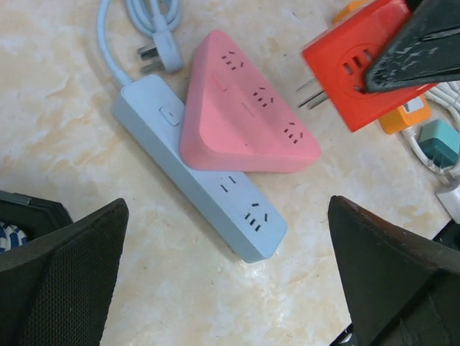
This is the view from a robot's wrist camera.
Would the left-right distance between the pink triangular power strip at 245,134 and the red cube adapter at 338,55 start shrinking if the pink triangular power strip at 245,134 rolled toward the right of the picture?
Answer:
yes
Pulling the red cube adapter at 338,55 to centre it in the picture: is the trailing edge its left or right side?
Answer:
right
